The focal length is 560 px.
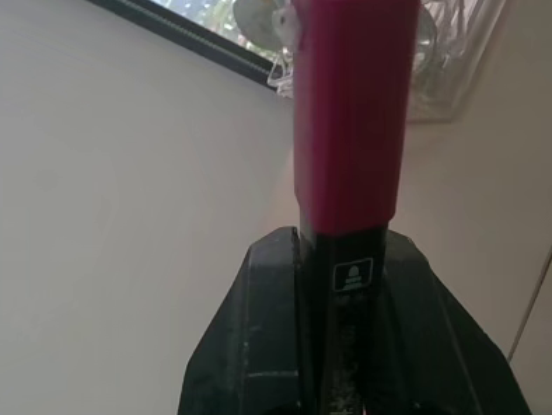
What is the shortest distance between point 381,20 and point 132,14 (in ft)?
1.969

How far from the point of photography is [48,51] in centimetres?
56.7

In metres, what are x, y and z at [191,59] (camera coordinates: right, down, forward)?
(-0.095, -0.166, 0.614)

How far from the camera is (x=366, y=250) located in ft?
0.229

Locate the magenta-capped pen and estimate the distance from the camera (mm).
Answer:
(355, 59), 58 mm

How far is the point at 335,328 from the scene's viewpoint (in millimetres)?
75

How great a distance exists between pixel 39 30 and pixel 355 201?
58.9 cm

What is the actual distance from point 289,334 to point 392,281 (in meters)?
0.018

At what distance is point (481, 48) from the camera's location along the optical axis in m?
0.303

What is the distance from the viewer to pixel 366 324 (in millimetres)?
76

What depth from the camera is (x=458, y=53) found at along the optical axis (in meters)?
0.306

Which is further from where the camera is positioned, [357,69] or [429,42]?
[429,42]

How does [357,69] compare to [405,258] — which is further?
[405,258]

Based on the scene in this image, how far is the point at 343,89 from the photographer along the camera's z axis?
0.059 meters

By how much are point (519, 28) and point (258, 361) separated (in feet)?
0.915

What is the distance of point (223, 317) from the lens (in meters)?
0.071

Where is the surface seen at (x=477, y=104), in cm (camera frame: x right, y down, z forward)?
(10.8, -5.5, 29.4)

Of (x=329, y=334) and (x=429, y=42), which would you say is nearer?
(x=329, y=334)
